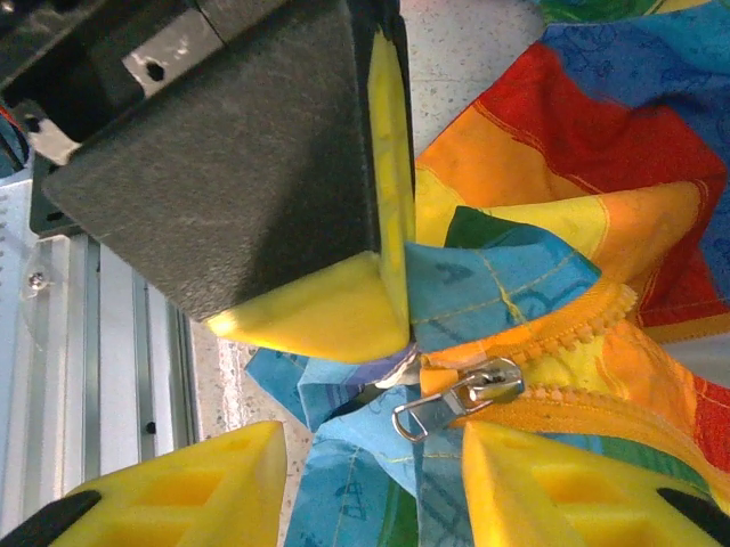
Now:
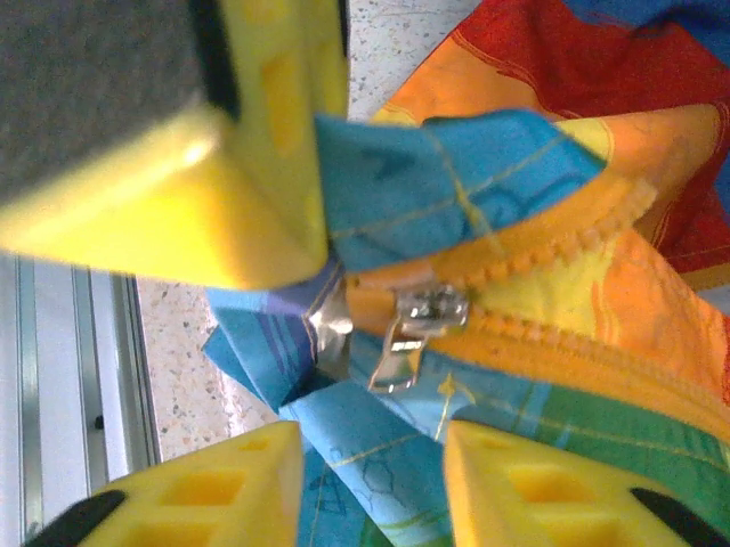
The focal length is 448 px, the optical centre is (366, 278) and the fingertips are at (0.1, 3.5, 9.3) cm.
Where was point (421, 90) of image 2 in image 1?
[445, 151]
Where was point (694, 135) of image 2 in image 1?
[677, 210]
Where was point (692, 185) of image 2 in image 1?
[677, 248]
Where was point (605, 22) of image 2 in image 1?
[607, 100]
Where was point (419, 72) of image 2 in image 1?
[444, 135]
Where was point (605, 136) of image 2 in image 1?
[602, 213]
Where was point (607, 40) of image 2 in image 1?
[609, 115]
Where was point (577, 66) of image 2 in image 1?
[583, 137]
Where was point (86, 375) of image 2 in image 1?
[141, 382]
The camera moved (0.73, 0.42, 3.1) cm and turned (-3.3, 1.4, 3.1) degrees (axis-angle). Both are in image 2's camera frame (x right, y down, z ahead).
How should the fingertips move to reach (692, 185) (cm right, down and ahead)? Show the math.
Match in image 1: (677, 248)
Lens distortion: small
Corrected for the turn = (677, 248) rotated by (3.3, -1.4, -3.1) degrees = (660, 206)
Parallax in x = 660 - 692 = -32 px
Pixels from centre = 660 - 366 = 294 px
Depth = (focal length · move right - pixels from centre · move ahead) / parallax = (448 · 0.73 - 294 · 3.1) / (-32) = (327.04 - 911.4) / (-32) = -584.36 / (-32) = 18.3 cm
Right of the camera ≈ 13.5 cm
Down from the camera ≈ -3.8 cm
From the fingertips = (right, down, depth) - fingertips = (13.5, -3.8, 18.3) - (0.1, 3.5, 9.3) = (13.4, -7.3, 9.0) cm
Between the fingers? no
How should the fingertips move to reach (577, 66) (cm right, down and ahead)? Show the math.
Match in image 1: (583, 137)
Lens distortion: small
Corrected for the turn = (583, 137) rotated by (3.3, -1.4, -3.1) degrees = (565, 98)
Parallax in y = 98 - 66 = 32 px
Pixels from centre = 98 - 278 = -180 px
Depth = (focal length · move down - pixels from centre · move ahead) / parallax = (448 · 0.42 - (-180) · 3.1) / 32 = (188.16 - (-558)) / 32 = 746.16 / 32 = 23.3 cm
Right of the camera ≈ 11.1 cm
Down from the camera ≈ -11.2 cm
From the fingertips = (right, down, depth) - fingertips = (11.1, -11.2, 23.3) - (0.1, 3.5, 9.3) = (11.0, -14.7, 14.0) cm
Between the fingers? no
